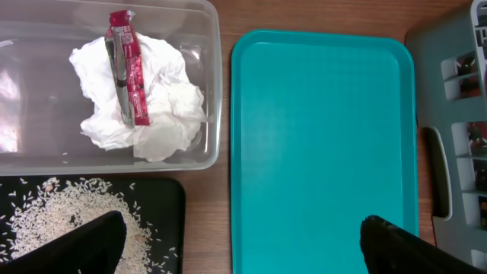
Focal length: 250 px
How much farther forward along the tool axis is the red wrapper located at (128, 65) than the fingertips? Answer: 0.209 metres
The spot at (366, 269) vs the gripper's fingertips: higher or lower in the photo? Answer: lower
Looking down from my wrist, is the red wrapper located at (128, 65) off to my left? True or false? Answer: true
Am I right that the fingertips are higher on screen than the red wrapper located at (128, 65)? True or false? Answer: false
